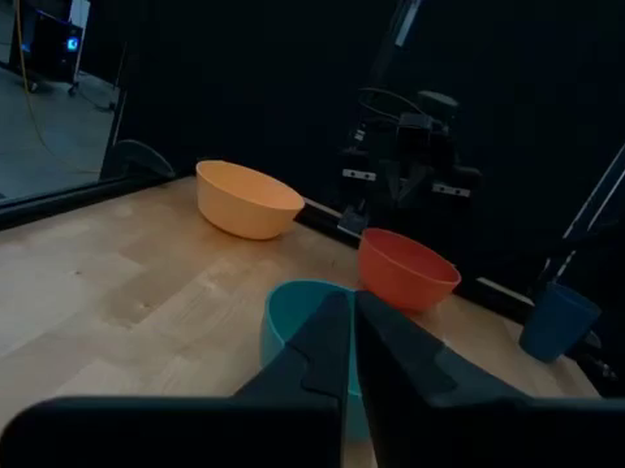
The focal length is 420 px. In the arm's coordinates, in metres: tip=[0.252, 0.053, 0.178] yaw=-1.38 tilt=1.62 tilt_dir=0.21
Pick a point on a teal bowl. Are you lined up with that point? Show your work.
Teal bowl: pixel (291, 307)
Where the gripper would land if lowered vertically: below the image
Gap right in the image ≈ 0.020 m
Gap up in the image ≈ 0.241 m
Image right, in the arm's axes = (cos(yaw), sin(yaw)) = (cos(-1.38), sin(-1.38)) = (0.190, -0.982)
Image up, in the arm's axes = (-sin(yaw), cos(yaw)) = (0.982, 0.190)
Move = gap right · image right + gap up · image up = 0.020 · (0.190, -0.982) + 0.241 · (0.982, 0.190) = (0.240, 0.026) m
New position = tip + move = (0.252, 0.053) + (0.240, 0.026) = (0.492, 0.079) m
Length of the move = √(0.240² + 0.026²) = 0.241 m
Lined up (within 0.02 m)? 0.241 ≥ 0.02, so no
